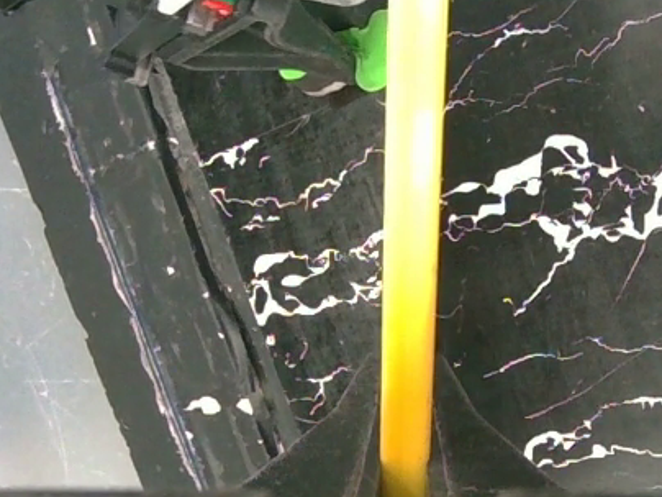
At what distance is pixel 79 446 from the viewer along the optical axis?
0.55 meters

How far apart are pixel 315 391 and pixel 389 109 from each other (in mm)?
356

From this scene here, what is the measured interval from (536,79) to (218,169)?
193mm

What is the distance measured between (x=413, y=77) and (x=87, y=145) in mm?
433

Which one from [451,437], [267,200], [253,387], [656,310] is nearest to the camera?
[451,437]

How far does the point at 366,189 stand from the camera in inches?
14.82

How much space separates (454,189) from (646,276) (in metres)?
0.10

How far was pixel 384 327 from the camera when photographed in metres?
0.09

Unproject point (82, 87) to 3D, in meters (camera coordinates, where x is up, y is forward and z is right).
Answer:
(0.100, 0.467, -0.153)

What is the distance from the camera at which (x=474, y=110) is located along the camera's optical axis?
33.6 cm

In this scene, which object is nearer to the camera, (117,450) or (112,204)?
(112,204)

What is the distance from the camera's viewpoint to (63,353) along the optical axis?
1.743 ft

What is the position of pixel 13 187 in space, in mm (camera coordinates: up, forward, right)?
(41, 520, -217)

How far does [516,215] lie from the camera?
33.6 centimetres

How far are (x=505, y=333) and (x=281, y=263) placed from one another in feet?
0.45

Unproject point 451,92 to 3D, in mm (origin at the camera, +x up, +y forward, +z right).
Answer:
(75, 341, 59)

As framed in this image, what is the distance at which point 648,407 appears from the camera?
320 millimetres

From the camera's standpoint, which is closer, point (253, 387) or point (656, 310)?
point (656, 310)

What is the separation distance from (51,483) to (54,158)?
0.845 ft

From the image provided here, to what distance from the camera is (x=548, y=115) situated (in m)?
0.32

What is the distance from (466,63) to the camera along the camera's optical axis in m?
0.33

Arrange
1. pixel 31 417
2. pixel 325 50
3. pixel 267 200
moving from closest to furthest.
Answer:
1. pixel 325 50
2. pixel 267 200
3. pixel 31 417
